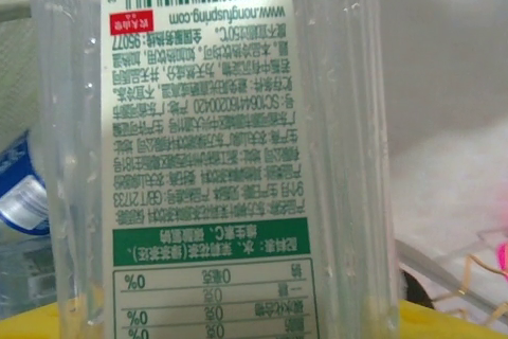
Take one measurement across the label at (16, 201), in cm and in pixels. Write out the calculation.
Physical size ~ 4.9 cm
Edges: (2, 153), (26, 233)
Apparent size = sqrt((26 - 2)**2 + (233 - 153)**2) = 84 px
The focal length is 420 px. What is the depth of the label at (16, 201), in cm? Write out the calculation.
Distance from the camera = focal length * physical size / apparent size = 420 * 4.9 / 84 = 24.5 cm
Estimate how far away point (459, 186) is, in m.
0.565
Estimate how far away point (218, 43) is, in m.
0.077
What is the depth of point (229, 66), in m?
0.077
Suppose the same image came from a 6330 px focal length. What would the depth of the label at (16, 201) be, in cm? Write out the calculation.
Distance from the camera = focal length * physical size / apparent size = 6330 * 4.9 / 84 = 369.3 cm
